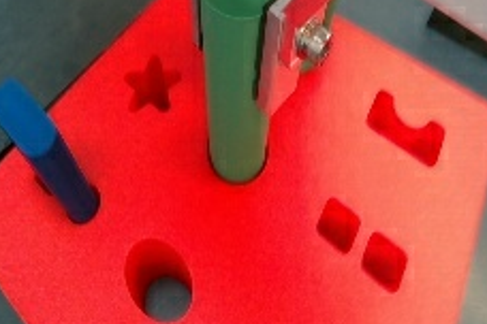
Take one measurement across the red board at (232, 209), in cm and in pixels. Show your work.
True size ~ 25.2 cm
Edge pixels: (5, 159), (467, 262)
Size in the image = sqrt((467 - 5)**2 + (262 - 159)**2) = 473 px
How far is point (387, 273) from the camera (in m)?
0.177
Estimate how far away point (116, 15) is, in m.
0.300
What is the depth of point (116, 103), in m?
0.210
